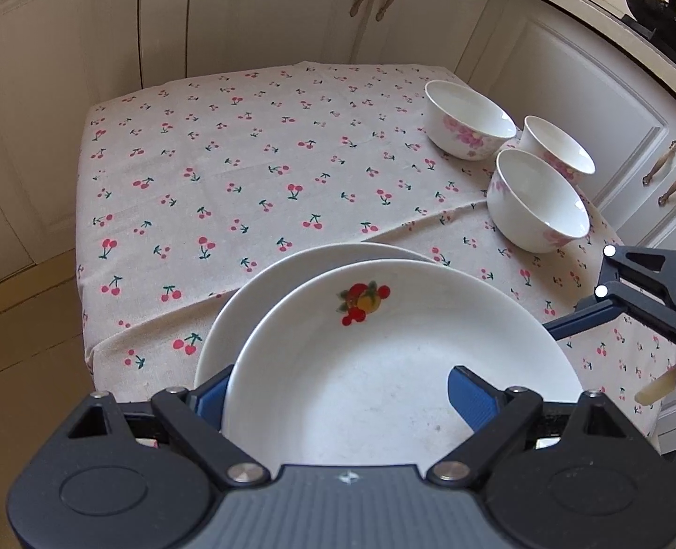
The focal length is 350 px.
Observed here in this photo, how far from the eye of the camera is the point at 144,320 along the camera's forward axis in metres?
0.186

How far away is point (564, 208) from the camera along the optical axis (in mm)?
291

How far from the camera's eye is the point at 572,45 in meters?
0.550

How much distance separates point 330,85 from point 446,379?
0.364 meters

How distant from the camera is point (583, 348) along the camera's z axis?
0.804 feet

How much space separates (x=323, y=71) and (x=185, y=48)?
0.304 meters

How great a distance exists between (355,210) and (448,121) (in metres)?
0.140

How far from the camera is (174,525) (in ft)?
0.132

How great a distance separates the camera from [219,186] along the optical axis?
0.258m

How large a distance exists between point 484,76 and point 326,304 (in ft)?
3.144

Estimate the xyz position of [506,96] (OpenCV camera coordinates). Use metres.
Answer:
(0.451, -0.489, 0.780)

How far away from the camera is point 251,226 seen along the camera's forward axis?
0.800ft

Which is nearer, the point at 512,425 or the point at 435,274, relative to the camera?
the point at 512,425

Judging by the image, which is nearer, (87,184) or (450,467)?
(450,467)

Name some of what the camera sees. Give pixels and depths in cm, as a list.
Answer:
- fruit-print plate (399, 370): 16.6 cm

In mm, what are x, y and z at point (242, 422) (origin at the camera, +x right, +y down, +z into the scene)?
(-36, 56, 120)

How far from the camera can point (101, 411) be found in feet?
0.257

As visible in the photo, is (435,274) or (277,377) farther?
(435,274)
